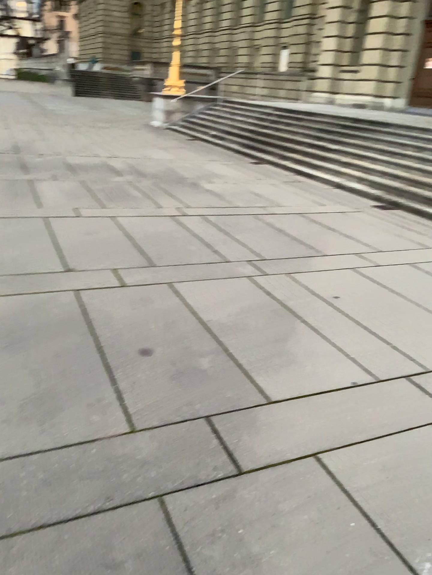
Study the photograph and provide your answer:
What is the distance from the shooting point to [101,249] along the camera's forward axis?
4.53 meters

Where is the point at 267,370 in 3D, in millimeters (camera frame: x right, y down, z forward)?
(317, 539, 2873)

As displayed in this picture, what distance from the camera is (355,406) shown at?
261 cm

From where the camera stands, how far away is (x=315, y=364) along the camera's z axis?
300cm

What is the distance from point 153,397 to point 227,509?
79 centimetres

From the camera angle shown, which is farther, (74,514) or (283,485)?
(283,485)

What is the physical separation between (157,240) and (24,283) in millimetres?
1579

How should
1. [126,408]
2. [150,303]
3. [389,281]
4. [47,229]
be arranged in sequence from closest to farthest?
1. [126,408]
2. [150,303]
3. [389,281]
4. [47,229]

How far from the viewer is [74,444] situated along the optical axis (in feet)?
6.97

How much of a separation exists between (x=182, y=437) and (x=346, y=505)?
2.53 feet

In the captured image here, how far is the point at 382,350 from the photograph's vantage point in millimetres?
3252

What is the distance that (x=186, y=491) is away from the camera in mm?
1942

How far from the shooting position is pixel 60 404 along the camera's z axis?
2.38 m

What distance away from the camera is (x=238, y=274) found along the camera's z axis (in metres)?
4.30

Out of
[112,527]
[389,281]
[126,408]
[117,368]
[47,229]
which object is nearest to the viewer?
[112,527]

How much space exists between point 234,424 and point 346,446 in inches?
21.6

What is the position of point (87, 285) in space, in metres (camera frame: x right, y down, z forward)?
(-1.00, 0.03, 3.75)

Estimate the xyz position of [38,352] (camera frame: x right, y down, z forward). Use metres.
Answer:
(-1.04, 0.42, 2.79)

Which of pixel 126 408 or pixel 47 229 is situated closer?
pixel 126 408

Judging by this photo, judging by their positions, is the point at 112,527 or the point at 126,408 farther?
the point at 126,408

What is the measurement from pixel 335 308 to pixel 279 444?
1784 millimetres

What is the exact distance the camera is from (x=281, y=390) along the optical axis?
2.69 metres

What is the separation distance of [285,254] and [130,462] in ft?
10.7
